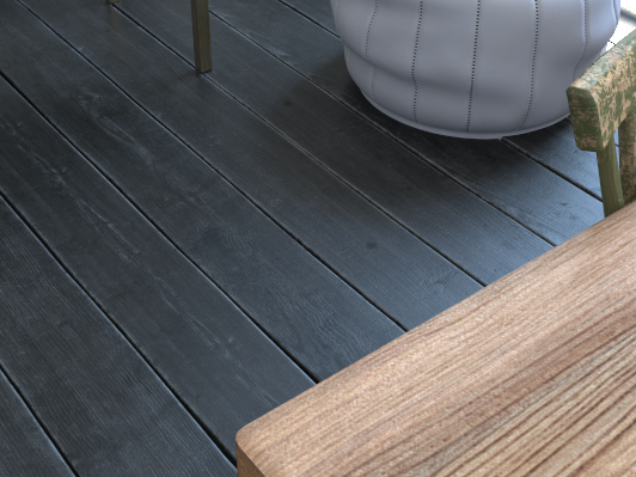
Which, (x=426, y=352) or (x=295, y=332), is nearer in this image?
(x=426, y=352)

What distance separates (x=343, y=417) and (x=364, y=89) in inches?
64.4

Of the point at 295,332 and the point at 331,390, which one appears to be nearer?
the point at 331,390

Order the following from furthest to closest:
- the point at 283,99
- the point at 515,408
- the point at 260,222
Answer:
the point at 283,99 > the point at 260,222 > the point at 515,408

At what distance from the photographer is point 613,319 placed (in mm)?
672

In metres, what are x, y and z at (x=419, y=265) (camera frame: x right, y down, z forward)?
(0.17, 0.05, 1.82)

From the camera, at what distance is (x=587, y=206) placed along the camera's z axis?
6.41 feet

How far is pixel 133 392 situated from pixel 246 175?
57 centimetres

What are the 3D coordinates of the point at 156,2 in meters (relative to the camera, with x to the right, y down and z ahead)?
(-0.40, -0.58, 2.61)

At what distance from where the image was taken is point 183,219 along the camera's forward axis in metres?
1.93

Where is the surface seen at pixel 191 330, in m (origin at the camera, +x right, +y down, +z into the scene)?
(-0.20, 0.14, 1.71)

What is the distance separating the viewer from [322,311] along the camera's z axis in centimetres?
174

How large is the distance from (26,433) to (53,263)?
37 centimetres

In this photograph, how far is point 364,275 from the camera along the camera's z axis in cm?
181

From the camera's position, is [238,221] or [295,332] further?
[238,221]

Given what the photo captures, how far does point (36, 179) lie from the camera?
2.03 m

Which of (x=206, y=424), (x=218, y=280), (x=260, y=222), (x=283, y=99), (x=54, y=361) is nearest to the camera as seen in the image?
(x=206, y=424)

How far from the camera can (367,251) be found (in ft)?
6.09

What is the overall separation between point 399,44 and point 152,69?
24.5 inches

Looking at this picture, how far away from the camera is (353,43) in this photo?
6.94 ft

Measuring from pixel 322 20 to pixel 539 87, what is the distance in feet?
2.34

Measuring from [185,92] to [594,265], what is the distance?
1669 millimetres

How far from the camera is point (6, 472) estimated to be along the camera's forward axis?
4.94 ft
